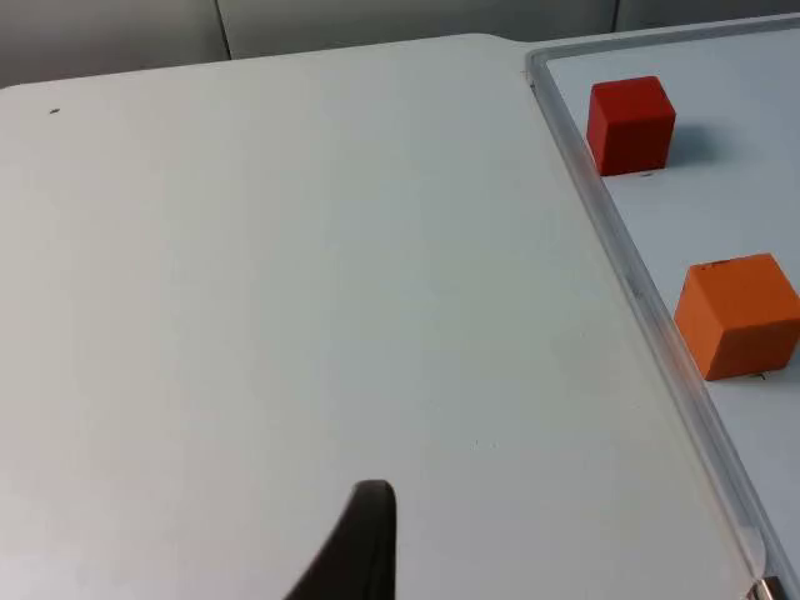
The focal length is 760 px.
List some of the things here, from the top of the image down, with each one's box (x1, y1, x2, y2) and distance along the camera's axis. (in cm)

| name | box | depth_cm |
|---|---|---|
| white board | [549, 29, 800, 572] | 57.1 |
| white board | [0, 36, 750, 600] | 52.8 |
| red cube | [586, 76, 676, 176] | 55.2 |
| orange cube | [675, 254, 800, 380] | 42.5 |

